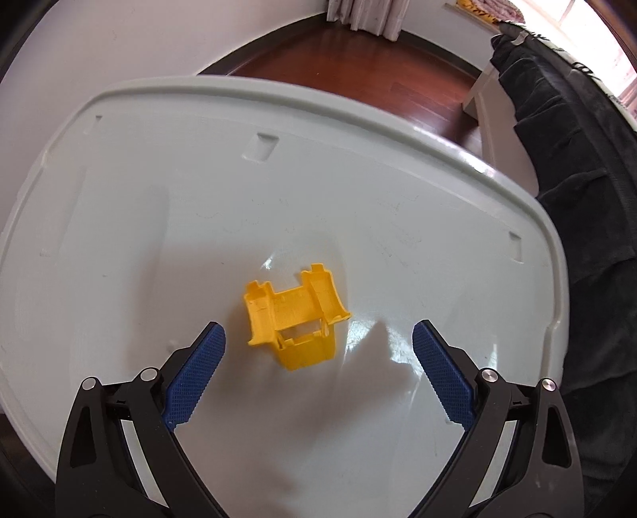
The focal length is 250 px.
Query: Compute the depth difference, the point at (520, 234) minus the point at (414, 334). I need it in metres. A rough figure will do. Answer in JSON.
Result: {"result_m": 0.07}
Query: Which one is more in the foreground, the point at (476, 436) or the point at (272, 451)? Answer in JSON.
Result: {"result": "point at (476, 436)"}
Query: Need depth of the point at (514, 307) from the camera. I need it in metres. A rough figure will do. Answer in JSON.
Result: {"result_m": 0.15}
